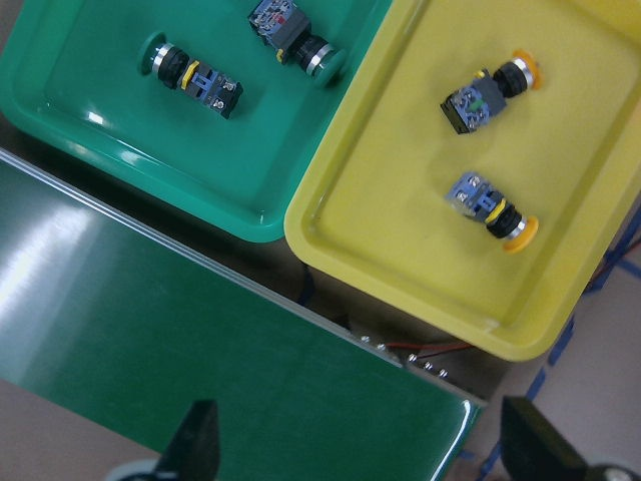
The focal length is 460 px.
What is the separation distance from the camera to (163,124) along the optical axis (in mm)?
391

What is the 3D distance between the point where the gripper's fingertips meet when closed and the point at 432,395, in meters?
0.223

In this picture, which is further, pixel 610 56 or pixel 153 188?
pixel 610 56

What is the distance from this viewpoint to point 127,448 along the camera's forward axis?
430mm

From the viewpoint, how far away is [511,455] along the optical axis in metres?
0.136

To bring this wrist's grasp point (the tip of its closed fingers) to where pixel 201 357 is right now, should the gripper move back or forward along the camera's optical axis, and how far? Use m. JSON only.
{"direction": "forward", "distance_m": 0.189}

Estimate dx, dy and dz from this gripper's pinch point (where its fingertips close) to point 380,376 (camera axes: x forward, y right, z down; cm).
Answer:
(19.8, 3.1, 4.7)

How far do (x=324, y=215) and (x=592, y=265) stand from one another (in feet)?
0.788

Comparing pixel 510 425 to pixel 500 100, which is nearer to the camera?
pixel 510 425

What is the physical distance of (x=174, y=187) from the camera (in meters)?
0.374

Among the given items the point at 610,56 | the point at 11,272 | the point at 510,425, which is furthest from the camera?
the point at 610,56

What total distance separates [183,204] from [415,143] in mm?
203

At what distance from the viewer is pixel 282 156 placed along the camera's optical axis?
401mm

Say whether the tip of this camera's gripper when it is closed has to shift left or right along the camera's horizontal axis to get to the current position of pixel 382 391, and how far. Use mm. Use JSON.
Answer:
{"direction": "right", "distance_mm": 32}

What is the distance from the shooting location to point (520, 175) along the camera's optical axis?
0.415 metres

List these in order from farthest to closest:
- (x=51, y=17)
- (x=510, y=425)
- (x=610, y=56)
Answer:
(x=610, y=56)
(x=51, y=17)
(x=510, y=425)

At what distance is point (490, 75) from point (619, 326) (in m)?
0.269

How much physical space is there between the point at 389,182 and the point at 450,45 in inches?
5.00

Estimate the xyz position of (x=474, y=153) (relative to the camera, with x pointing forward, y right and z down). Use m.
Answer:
(0.410, 0.131, -0.074)

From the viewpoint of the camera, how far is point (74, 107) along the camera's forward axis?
0.385 m

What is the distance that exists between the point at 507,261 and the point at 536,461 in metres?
0.326

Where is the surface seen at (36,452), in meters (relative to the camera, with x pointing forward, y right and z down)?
(0.426, -0.269, 0.199)

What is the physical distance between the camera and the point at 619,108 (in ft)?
1.353

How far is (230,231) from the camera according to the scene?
0.381 m

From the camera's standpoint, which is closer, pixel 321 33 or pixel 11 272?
pixel 11 272

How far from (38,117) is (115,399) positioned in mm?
227

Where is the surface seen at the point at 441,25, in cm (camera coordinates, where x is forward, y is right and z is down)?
(39.2, 9.7, -18.0)
